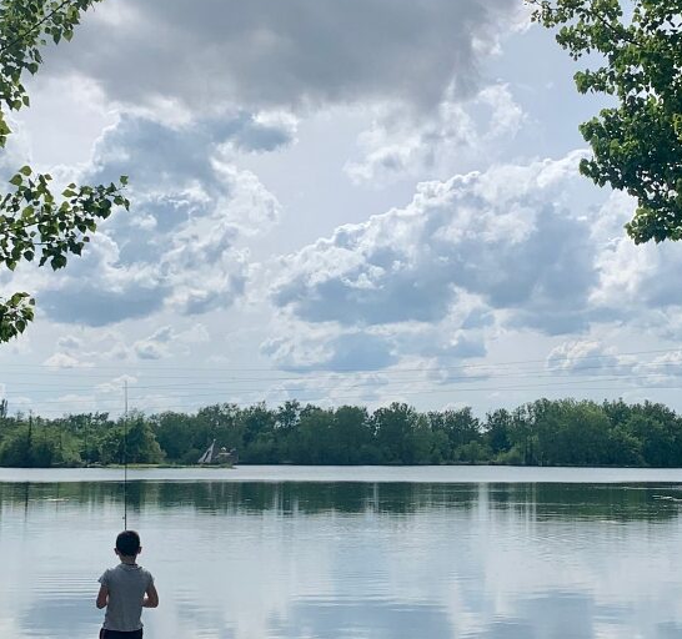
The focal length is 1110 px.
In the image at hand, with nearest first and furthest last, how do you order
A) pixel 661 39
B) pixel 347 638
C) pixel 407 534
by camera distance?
pixel 661 39, pixel 347 638, pixel 407 534

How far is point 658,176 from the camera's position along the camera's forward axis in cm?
2059

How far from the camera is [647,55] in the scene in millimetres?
19162

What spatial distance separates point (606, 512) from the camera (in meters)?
64.2

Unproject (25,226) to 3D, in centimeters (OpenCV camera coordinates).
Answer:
(-240, -71, 856)

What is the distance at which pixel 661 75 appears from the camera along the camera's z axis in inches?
747

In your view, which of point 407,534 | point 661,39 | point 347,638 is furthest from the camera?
point 407,534

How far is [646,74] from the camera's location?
19386mm

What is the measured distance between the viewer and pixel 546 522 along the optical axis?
182 ft

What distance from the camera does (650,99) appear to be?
20161mm

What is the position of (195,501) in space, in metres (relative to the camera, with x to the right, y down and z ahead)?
(-10.03, 12.55, 77.60)

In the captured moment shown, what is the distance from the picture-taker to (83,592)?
1170 inches

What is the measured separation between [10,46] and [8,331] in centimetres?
236

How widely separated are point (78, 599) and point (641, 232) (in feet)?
55.4

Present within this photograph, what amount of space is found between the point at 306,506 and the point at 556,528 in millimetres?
22666

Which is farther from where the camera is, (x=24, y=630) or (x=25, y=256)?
(x=24, y=630)

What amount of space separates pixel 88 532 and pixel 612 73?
113 feet

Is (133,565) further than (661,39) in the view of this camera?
No

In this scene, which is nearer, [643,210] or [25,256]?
[25,256]

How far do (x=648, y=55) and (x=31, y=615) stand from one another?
1812cm

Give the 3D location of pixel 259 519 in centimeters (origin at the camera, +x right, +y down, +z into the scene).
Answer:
(-415, 1021, 5708)

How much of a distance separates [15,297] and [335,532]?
40.7m

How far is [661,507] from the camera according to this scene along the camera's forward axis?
72037mm
